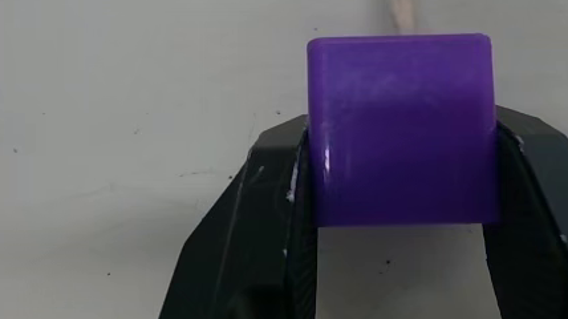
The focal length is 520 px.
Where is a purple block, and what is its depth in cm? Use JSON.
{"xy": [401, 128], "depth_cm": 8.0}
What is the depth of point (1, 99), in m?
0.11
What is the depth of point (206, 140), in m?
0.11
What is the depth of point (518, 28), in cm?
11.2
